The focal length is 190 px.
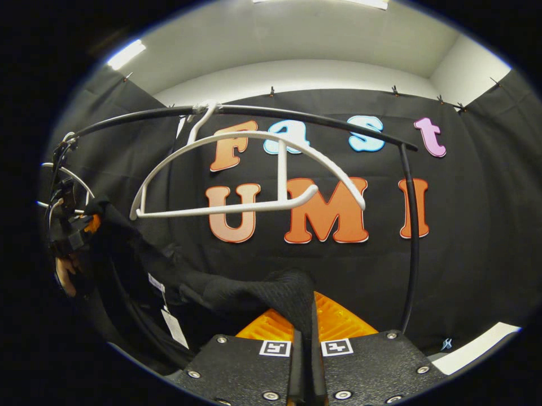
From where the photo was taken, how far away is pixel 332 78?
0.99 metres

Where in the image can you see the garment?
(256, 293)

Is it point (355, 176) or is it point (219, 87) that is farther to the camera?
point (219, 87)

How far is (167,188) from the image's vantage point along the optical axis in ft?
3.35

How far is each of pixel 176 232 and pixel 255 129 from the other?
82.7 cm

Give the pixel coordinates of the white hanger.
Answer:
(248, 169)

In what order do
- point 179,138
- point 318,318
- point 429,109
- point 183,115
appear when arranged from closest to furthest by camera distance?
point 318,318 < point 183,115 < point 429,109 < point 179,138

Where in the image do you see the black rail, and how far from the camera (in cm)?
(307, 115), 27.1 cm

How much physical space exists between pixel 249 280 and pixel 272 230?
32.2 centimetres

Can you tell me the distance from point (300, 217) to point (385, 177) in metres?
0.46

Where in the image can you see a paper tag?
(171, 328)

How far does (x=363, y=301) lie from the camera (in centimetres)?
64.7

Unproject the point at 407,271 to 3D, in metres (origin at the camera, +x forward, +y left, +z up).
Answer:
(0.604, -0.623, -0.369)

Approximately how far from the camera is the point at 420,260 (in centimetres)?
61.3

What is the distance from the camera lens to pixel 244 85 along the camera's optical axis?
3.668 feet

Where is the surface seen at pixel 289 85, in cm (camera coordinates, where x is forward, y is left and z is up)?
(103.1, -8.8, 94.9)

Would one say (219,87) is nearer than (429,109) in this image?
No

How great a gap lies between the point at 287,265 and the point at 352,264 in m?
0.30

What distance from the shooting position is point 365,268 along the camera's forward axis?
2.223 feet

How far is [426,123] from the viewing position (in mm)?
648

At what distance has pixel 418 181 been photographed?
25.59 inches
